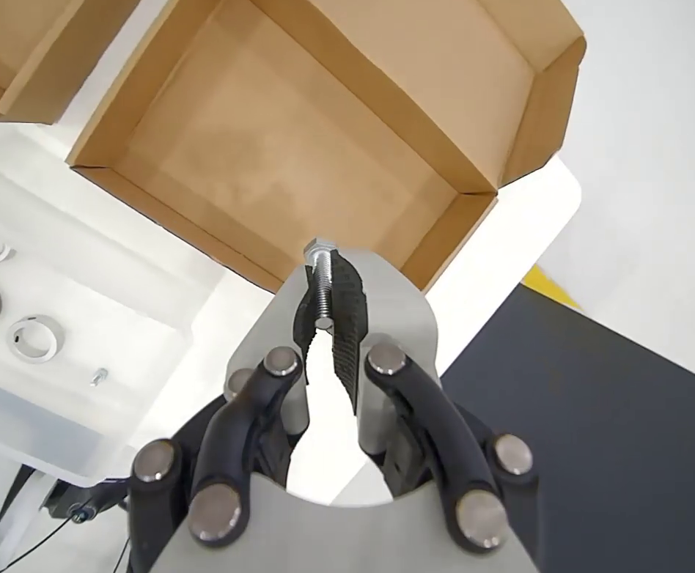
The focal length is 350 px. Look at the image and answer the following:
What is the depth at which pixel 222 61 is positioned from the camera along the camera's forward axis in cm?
31.8

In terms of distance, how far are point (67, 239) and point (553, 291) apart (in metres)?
1.508

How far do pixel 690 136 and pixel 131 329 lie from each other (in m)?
1.995

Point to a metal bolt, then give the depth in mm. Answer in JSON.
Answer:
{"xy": [321, 285], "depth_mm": 125}

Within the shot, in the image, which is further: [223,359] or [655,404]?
[655,404]

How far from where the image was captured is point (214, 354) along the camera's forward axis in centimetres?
41.4

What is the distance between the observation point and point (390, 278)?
0.109 metres

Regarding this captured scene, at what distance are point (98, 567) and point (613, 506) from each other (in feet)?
5.796

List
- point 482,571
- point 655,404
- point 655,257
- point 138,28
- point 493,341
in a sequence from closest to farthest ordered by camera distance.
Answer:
1. point 482,571
2. point 138,28
3. point 655,404
4. point 493,341
5. point 655,257

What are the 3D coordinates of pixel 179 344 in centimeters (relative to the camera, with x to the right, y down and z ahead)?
(-19.4, 6.5, 40.2)

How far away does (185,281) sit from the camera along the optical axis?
0.379 m

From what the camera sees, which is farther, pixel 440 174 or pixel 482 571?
pixel 440 174

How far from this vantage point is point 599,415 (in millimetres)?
808

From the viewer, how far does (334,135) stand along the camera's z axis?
35.8 cm

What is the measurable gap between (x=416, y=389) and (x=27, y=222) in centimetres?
41.8

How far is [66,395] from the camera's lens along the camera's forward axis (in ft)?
1.287

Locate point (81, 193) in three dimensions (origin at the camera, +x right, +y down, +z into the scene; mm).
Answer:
(-257, -88, 331)

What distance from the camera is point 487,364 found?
1.134 meters
